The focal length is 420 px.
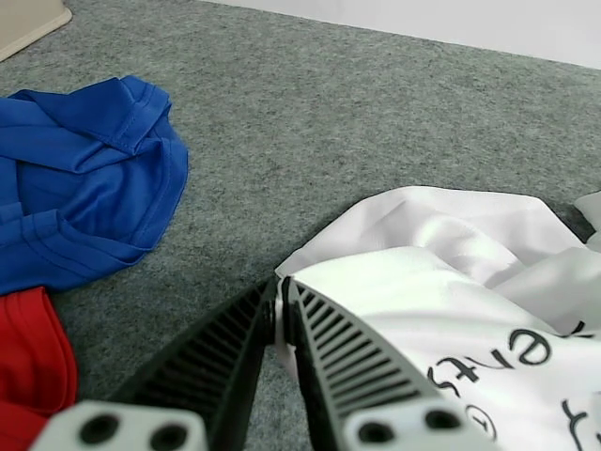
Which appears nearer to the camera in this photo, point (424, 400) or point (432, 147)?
point (424, 400)

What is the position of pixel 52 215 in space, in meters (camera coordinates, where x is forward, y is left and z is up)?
(0.226, 0.132, 0.006)

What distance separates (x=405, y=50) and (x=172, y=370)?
378 millimetres

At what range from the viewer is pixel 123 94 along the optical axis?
276 millimetres

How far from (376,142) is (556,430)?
20.9 cm

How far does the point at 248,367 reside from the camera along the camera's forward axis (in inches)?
4.03

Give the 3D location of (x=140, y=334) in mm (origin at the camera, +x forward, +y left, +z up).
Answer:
(214, 80, -54)

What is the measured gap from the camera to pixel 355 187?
0.282 metres

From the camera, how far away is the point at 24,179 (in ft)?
0.871

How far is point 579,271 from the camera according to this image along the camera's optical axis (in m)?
0.198

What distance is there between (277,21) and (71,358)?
0.352 metres

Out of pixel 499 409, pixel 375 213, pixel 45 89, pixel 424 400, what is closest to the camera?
pixel 424 400

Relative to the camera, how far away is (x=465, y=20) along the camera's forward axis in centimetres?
38.9

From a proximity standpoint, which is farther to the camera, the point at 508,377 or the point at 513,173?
the point at 513,173

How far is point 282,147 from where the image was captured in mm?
304

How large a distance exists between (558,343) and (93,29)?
1.439ft

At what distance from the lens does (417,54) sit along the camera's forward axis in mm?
387

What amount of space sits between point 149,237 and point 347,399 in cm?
19.2

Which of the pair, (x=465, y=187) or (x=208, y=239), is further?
(x=465, y=187)

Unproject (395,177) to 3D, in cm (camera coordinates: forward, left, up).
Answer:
(28.9, -6.5, 3.4)

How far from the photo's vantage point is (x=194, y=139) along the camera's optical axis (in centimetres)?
30.7

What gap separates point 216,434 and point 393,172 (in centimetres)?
24.2

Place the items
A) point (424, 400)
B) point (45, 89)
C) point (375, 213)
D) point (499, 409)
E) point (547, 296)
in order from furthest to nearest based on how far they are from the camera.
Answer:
point (45, 89), point (375, 213), point (547, 296), point (499, 409), point (424, 400)
